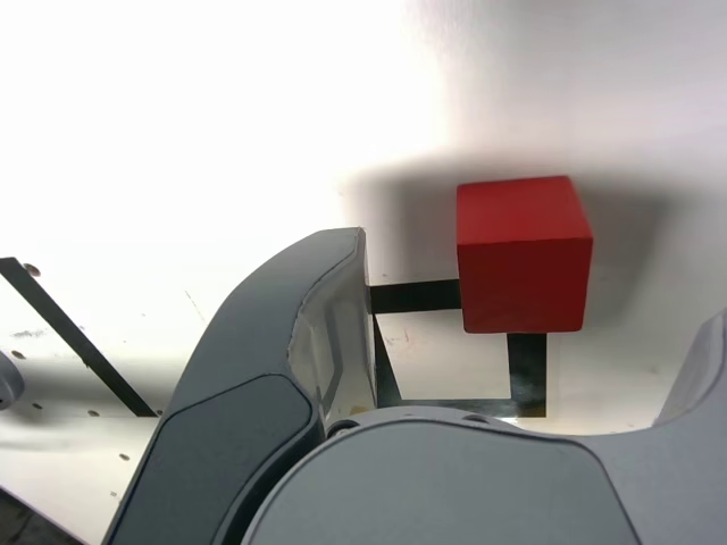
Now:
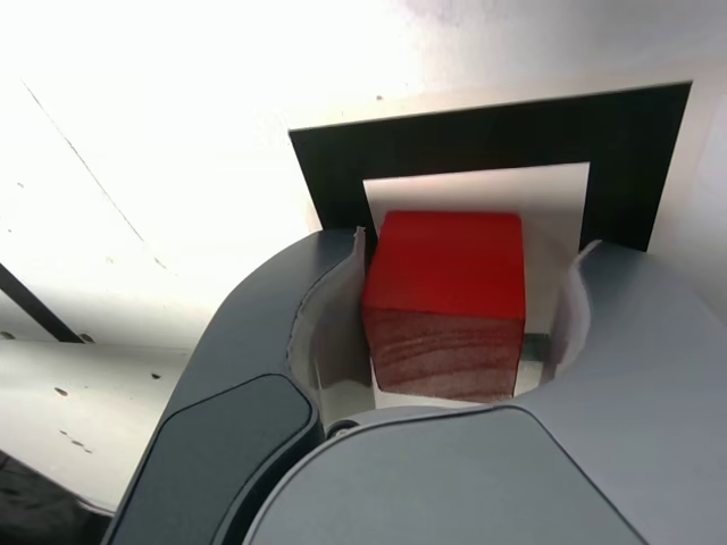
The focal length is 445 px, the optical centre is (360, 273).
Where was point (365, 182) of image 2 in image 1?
[377, 315]
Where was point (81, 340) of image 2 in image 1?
[155, 414]
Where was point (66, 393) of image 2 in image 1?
[128, 458]
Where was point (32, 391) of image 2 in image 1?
[96, 457]
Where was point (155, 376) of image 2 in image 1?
hidden
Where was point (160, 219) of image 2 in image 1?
hidden
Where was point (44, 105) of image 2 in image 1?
[177, 272]
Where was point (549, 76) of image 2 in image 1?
hidden
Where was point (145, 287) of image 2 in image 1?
hidden
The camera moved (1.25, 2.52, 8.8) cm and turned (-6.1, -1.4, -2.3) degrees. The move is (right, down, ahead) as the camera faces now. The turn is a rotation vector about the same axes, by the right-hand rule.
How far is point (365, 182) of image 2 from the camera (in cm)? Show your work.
In image 1: (377, 315)
Lens distortion: small
Without the rotation = (377, 315) rotated by (6.1, 1.4, 2.3) degrees = (387, 268)
Disparity in y = 268 - 182 = 86 px
Pixels from centre = 268 - 273 = -5 px
Depth = (focal length × move down - pixels from centre × move ahead) / disparity = (445 × 2.52 - (-5) × 8.8) / 86 = (1121.4 - (-44)) / 86 = 1165.4 / 86 = 13.6 cm
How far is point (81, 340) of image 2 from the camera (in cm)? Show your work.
In image 1: (155, 414)
Lens distortion: small
Without the rotation = (155, 414) rotated by (6.1, 1.4, 2.3) degrees = (169, 354)
Disparity in x = 169 - 81 = 88 px
Pixels from centre = 169 - 360 = -191 px
Depth = (focal length × move right - pixels from centre × move ahead) / disparity = (445 × 1.25 - (-191) × 8.8) / 88 = (556.25 - (-1680.8)) / 88 = 2237.05 / 88 = 25.4 cm
